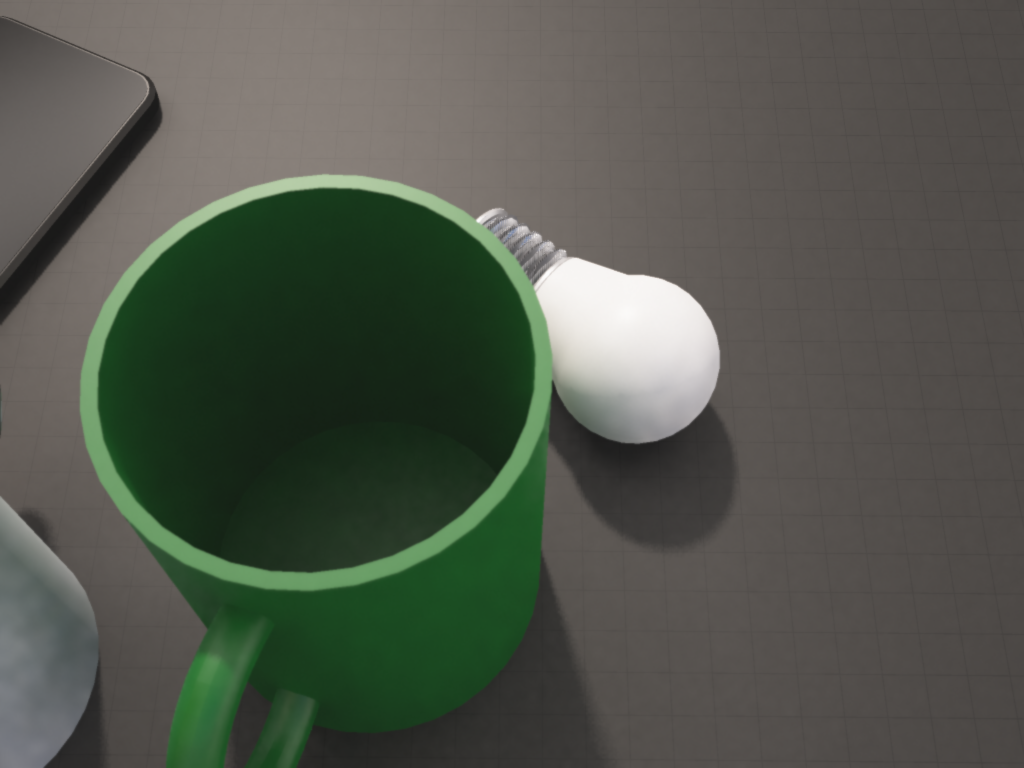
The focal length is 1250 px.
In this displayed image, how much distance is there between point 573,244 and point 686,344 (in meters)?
0.072

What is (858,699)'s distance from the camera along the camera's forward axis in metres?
0.299

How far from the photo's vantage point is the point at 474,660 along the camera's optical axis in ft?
0.899

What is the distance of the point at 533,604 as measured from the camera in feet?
0.996

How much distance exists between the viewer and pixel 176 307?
0.805ft

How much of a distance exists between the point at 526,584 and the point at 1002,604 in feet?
0.410

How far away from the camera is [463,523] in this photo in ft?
0.678

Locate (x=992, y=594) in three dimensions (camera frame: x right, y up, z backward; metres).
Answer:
(0.120, -0.053, -0.312)

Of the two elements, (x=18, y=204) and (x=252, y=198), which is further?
(x=18, y=204)

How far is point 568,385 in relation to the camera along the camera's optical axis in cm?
30.8

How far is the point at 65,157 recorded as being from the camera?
1.194ft

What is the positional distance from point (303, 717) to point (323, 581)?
79mm

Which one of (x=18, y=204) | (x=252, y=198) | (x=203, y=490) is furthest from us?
(x=18, y=204)

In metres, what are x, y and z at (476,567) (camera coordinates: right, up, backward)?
(-0.006, -0.033, -0.224)

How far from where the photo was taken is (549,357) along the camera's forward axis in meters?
0.221

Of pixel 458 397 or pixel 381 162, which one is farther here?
pixel 381 162

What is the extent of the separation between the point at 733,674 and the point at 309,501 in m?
0.114

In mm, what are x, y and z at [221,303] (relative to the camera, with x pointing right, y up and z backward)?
(-60, 17, -257)

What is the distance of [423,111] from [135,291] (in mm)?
172

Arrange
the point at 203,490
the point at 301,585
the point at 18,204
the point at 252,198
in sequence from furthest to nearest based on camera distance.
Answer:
the point at 18,204 > the point at 203,490 > the point at 252,198 > the point at 301,585

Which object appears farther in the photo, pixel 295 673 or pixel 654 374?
pixel 654 374

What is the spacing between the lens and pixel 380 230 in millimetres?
249
